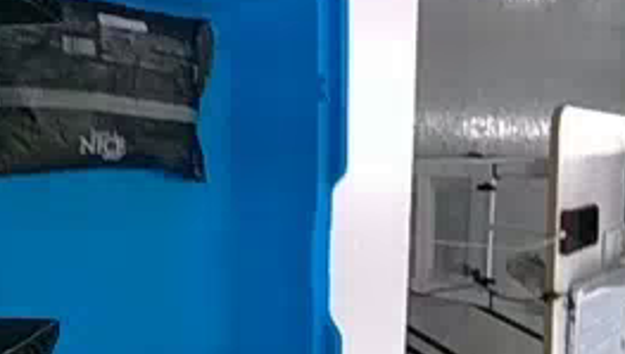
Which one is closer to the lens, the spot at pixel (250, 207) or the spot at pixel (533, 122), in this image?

The spot at pixel (250, 207)

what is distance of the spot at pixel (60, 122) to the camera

21.3 centimetres

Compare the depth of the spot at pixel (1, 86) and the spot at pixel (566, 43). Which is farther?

The spot at pixel (566, 43)

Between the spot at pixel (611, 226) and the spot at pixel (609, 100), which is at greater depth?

The spot at pixel (609, 100)

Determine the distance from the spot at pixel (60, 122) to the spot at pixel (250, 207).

12.5 centimetres

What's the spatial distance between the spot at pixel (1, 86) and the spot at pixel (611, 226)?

119.7 centimetres

